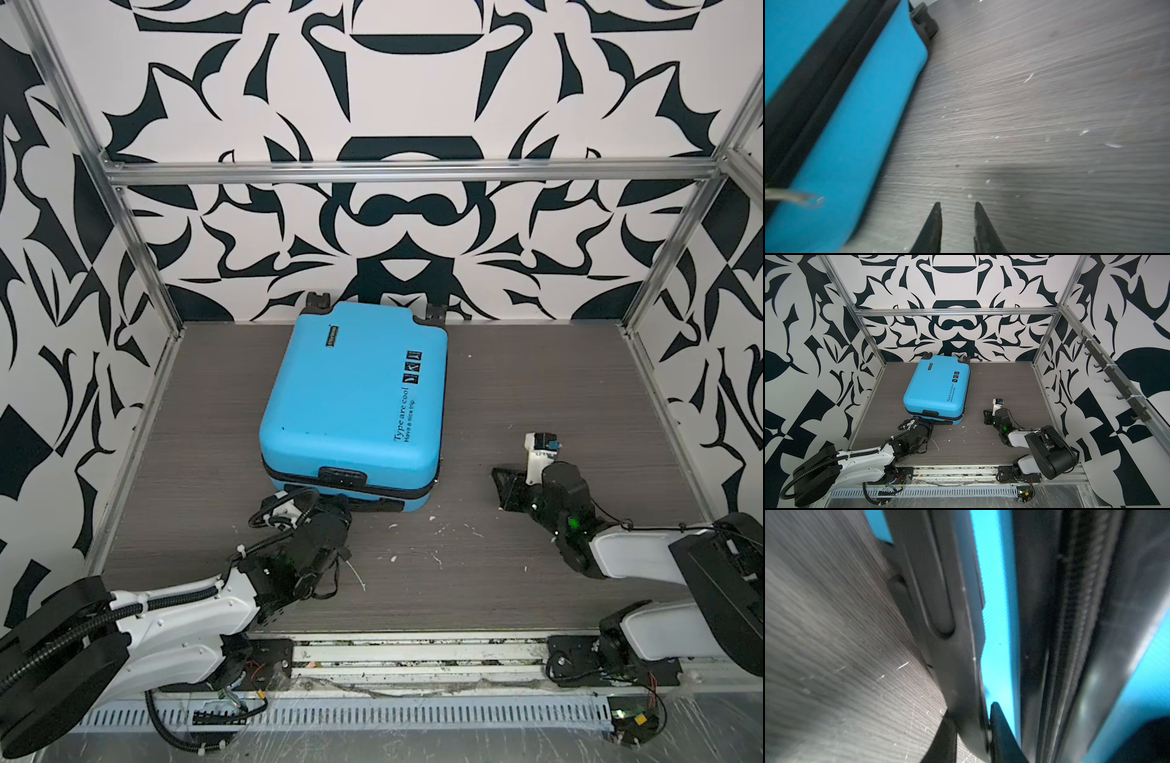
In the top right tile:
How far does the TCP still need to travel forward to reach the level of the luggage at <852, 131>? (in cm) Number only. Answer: 7.4
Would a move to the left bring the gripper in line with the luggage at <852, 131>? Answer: Yes
